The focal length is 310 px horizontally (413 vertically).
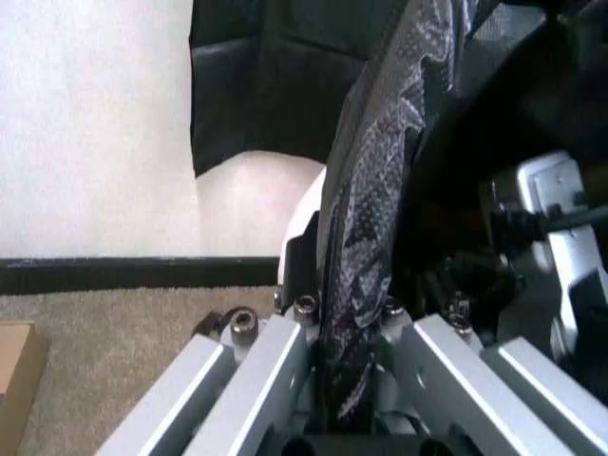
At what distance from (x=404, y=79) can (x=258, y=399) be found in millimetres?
70

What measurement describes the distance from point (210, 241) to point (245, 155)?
130 millimetres

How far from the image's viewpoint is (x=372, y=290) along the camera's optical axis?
8.3 centimetres

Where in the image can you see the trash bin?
[302, 222]

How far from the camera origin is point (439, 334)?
0.078m

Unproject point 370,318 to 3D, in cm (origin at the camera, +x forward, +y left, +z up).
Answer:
(8.4, -1.9, -1.8)

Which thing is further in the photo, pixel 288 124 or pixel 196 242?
pixel 196 242

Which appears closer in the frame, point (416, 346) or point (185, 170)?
point (416, 346)

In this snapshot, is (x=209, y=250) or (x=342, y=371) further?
(x=209, y=250)

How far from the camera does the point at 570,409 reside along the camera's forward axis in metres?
0.062

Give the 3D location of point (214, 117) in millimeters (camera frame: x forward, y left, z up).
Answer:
(335, 96, 92)

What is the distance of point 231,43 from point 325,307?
27.5 centimetres

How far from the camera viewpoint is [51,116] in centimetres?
33.7

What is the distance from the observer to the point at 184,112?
37.2 cm

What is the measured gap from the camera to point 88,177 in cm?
38.2

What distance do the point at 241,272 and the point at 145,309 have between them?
15.5cm

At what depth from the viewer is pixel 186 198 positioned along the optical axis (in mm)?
434

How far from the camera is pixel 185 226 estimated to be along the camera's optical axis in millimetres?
457
